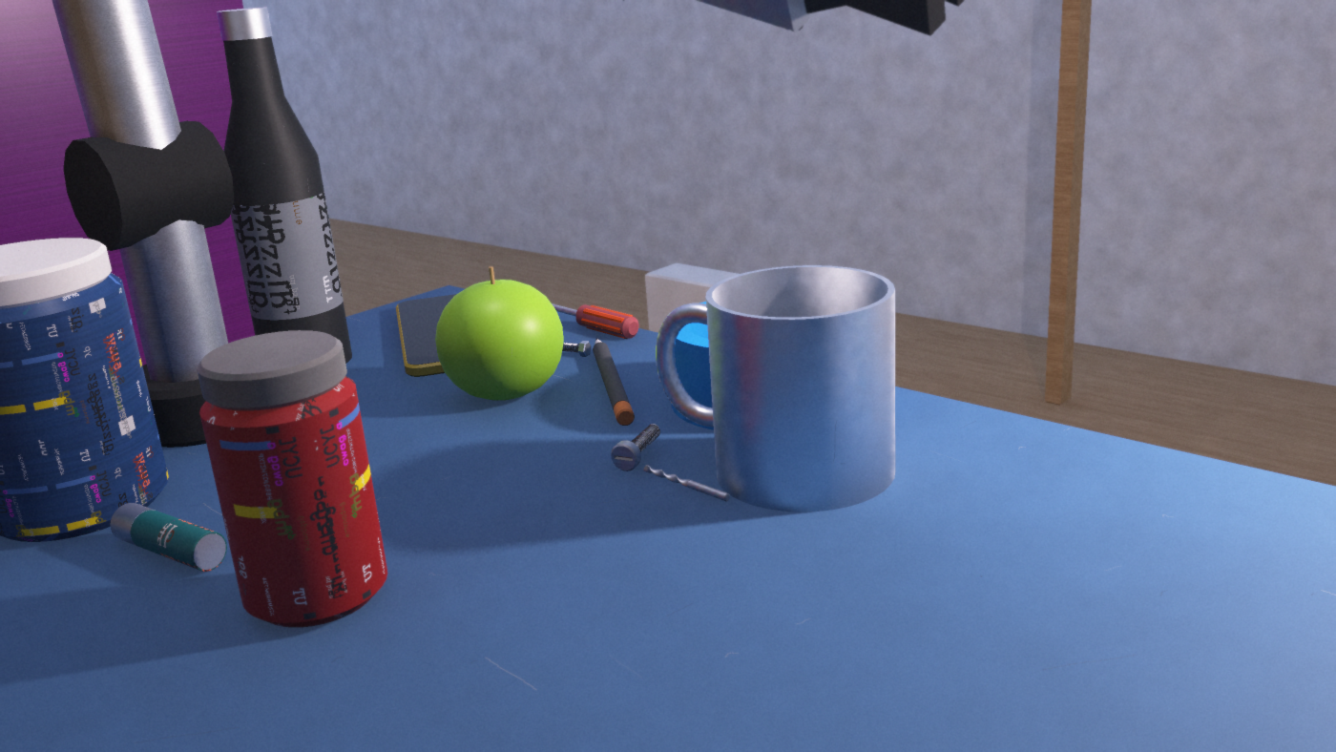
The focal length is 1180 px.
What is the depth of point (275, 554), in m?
0.47
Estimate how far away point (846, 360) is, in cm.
52.7
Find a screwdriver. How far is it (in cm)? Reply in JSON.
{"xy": [603, 320], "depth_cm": 81.2}
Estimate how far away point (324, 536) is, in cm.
46.9
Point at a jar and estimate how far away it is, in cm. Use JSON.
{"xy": [292, 476], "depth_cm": 45.7}
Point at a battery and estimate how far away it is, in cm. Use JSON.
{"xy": [169, 536], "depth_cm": 53.7}
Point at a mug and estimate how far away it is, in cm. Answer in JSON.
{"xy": [795, 385], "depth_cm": 52.8}
